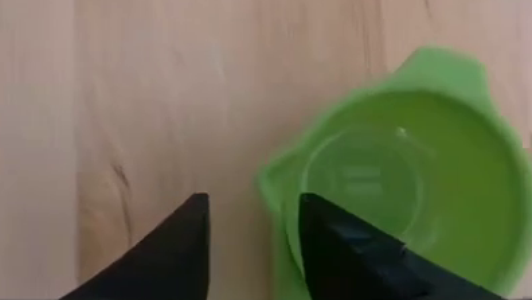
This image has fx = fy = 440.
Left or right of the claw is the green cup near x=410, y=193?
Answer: right
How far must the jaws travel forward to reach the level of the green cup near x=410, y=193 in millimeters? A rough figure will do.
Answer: ~12 millimetres
